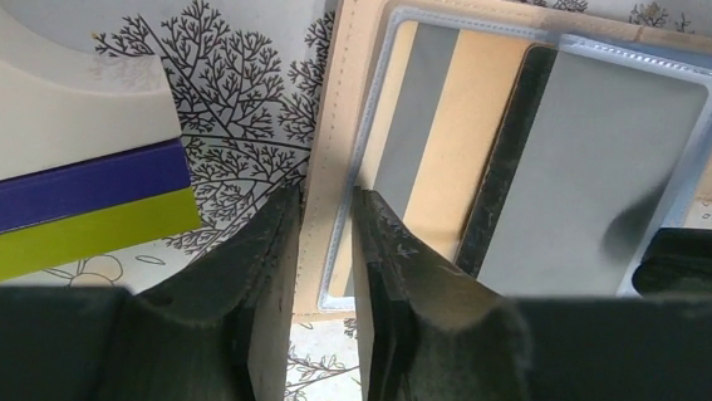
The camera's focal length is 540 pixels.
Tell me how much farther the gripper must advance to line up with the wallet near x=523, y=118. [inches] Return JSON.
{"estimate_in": 1.0}

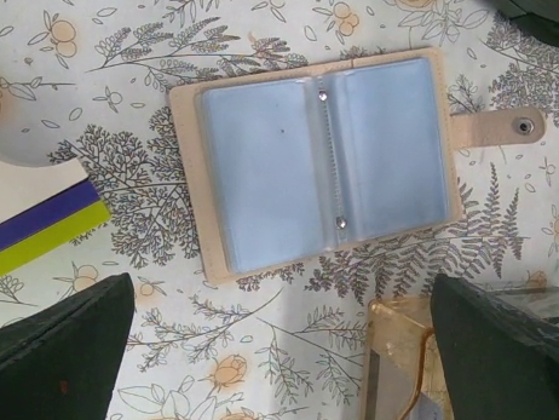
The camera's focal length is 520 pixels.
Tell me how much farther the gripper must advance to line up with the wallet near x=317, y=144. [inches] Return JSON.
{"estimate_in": 5.1}

